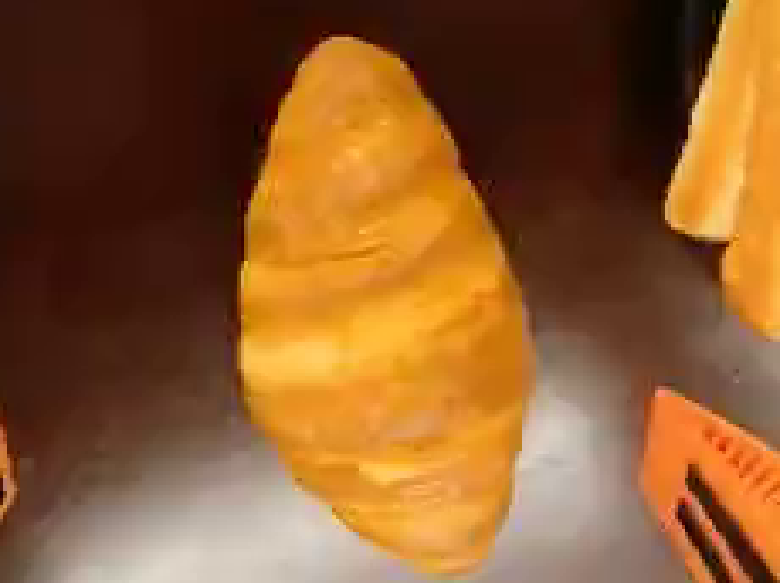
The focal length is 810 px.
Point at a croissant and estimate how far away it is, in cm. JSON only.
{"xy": [384, 350], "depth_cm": 16.8}
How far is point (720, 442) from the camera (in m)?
0.161
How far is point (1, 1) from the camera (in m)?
0.174
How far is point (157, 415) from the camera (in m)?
0.214
